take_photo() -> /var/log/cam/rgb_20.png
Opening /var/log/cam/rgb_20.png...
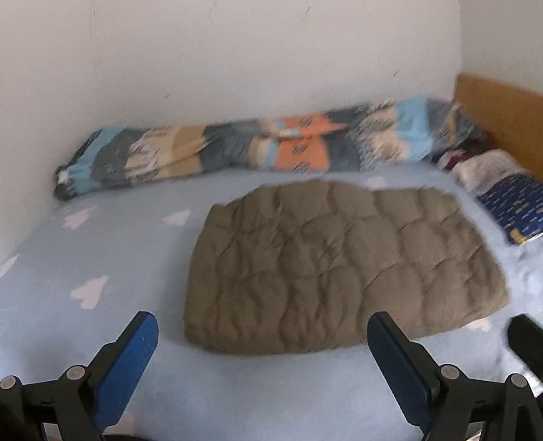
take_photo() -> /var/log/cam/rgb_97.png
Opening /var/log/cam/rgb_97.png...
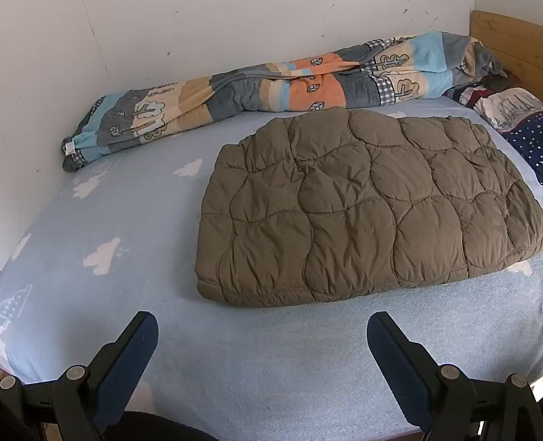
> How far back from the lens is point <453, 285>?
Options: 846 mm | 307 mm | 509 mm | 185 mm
307 mm
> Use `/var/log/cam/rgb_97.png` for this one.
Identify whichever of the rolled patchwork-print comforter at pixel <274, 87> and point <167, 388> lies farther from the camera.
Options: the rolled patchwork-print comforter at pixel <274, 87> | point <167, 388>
the rolled patchwork-print comforter at pixel <274, 87>
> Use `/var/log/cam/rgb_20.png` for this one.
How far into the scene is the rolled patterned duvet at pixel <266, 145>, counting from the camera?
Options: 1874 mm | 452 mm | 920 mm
920 mm
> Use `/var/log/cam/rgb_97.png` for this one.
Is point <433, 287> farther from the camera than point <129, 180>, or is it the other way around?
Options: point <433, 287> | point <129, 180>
point <129, 180>
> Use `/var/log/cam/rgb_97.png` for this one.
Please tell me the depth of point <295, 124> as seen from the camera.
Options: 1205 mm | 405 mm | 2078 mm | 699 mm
405 mm
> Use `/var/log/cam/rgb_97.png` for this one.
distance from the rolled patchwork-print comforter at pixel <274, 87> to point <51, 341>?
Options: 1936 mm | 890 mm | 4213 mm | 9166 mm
890 mm
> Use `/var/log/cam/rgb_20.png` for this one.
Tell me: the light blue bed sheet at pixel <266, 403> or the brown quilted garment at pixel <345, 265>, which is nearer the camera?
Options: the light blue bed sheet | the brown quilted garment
the light blue bed sheet
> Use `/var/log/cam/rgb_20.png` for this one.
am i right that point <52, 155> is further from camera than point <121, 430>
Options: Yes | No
Yes
